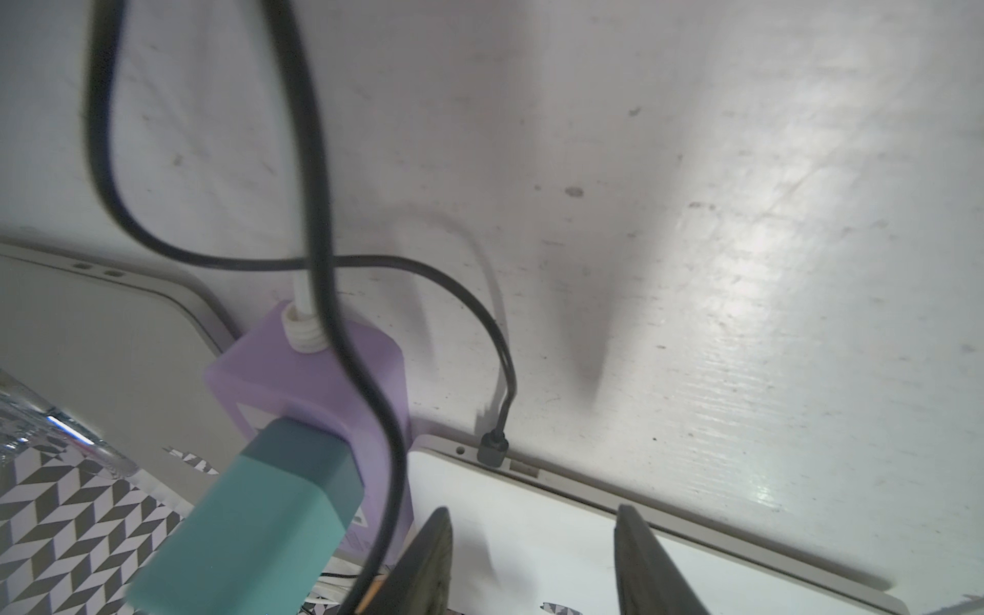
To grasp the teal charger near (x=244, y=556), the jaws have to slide left.
